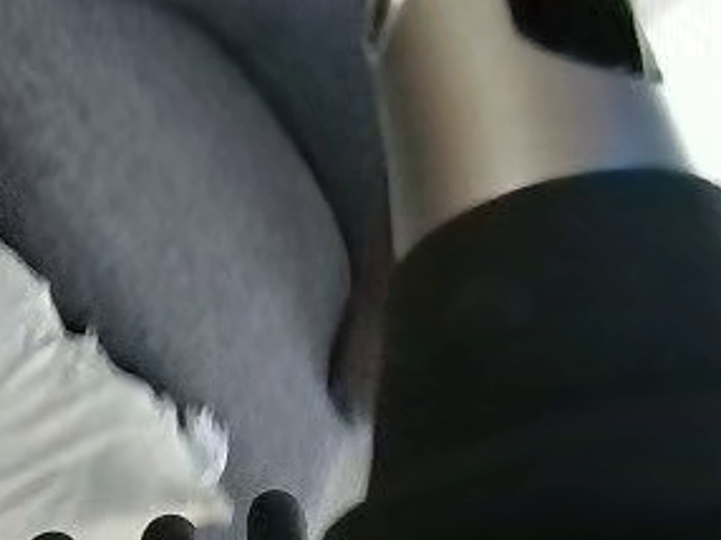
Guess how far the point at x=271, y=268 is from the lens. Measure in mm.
850 millimeters
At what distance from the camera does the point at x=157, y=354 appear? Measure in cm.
66.3 centimeters
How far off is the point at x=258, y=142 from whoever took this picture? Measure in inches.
40.6 inches
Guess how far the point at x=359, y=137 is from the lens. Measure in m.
1.164 meters
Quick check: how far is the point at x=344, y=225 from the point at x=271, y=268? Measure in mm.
317 millimeters
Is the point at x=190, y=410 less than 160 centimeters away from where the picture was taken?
yes
